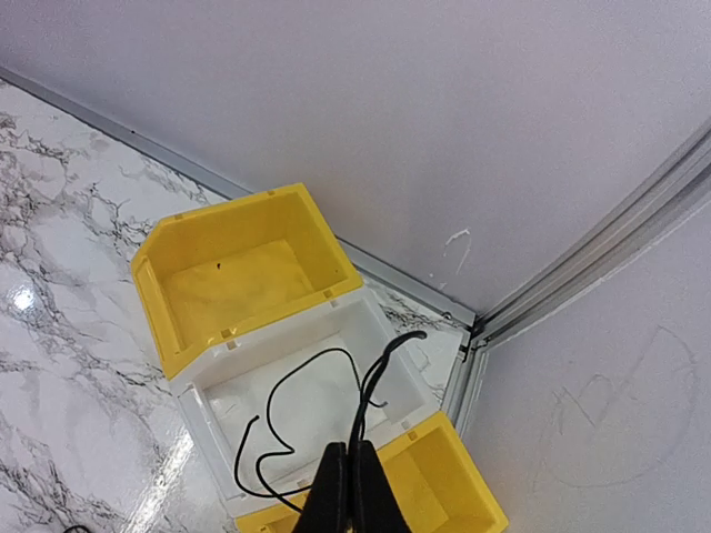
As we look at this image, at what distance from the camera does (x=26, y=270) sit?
0.306m

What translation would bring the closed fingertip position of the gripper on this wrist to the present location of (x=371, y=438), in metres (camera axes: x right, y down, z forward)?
(0.017, 0.074, 0.164)

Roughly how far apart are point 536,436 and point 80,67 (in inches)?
26.77

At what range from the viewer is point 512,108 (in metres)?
0.258

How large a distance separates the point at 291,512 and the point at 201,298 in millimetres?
215

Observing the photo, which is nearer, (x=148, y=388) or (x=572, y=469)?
(x=572, y=469)

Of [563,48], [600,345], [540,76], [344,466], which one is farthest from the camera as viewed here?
[600,345]

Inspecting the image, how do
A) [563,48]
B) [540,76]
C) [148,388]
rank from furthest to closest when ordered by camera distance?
[148,388] → [540,76] → [563,48]

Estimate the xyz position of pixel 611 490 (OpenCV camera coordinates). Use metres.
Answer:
(0.169, 0.144, 0.173)

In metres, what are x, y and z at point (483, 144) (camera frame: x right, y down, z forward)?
(0.114, -0.098, 0.293)

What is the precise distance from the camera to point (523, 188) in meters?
0.307

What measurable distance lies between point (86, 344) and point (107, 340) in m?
0.022

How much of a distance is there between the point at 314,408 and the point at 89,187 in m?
0.357

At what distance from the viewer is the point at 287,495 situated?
8.82 inches

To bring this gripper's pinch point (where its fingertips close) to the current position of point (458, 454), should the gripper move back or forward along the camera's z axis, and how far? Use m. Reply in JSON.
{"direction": "forward", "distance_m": 0.171}

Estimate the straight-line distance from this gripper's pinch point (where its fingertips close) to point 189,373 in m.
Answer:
0.212

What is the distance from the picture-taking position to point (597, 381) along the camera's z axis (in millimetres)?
247

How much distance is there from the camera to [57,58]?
38.7cm

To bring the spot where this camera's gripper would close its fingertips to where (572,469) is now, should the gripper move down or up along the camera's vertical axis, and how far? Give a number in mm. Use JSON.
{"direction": "down", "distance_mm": 98}

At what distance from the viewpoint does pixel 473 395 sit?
429 millimetres

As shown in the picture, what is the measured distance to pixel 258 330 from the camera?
10.88 inches

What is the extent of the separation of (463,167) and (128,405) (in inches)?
14.21

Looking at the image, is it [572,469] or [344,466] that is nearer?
[344,466]

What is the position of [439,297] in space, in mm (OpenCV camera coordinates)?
(114, 41, 460)

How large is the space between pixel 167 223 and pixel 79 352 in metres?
0.151

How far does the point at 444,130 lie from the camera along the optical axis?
29.8 centimetres

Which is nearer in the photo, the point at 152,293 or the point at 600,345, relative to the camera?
the point at 600,345
